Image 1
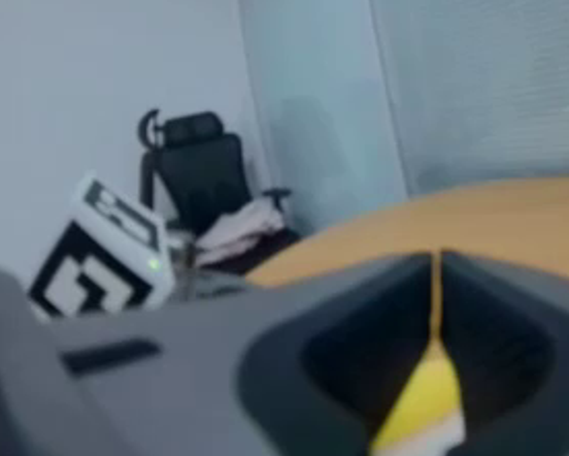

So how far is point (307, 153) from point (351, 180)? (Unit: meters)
0.33m
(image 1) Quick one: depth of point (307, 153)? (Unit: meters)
1.62m
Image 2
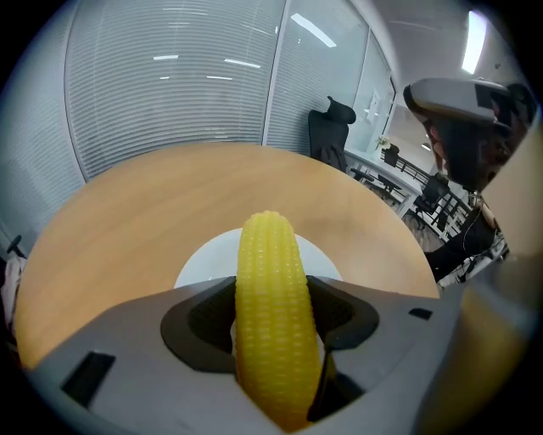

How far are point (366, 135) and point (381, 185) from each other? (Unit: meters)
0.90m
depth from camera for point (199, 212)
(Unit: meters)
0.17m
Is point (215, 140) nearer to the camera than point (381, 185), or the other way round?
Point (215, 140)
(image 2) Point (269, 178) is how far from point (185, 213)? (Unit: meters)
0.19m
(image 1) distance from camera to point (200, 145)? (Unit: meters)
1.88m
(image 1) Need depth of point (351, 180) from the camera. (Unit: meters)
1.40m
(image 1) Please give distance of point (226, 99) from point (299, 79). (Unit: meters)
0.67m
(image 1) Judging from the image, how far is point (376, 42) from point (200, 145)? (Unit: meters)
1.24m
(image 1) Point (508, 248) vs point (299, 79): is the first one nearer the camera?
Yes
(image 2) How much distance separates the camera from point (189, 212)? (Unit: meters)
0.17m
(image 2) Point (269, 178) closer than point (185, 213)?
No
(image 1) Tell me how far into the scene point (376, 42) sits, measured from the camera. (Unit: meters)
0.94m
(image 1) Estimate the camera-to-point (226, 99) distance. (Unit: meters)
1.95m
